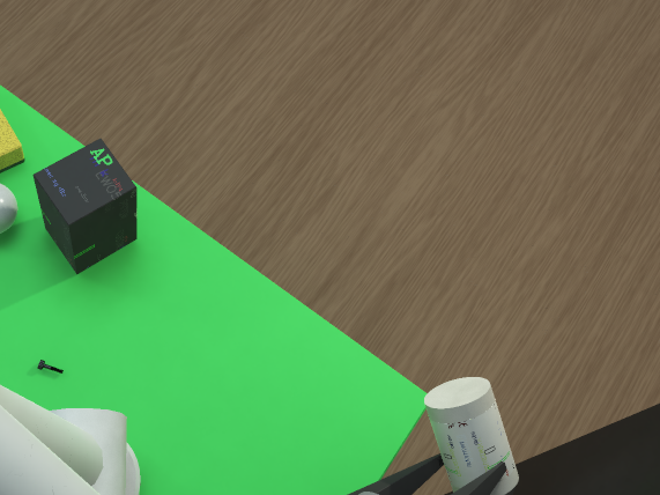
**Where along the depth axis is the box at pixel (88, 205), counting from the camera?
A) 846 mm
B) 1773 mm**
A

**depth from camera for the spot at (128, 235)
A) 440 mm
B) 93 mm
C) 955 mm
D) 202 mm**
C

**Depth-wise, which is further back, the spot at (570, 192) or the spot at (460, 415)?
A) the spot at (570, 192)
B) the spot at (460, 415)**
A

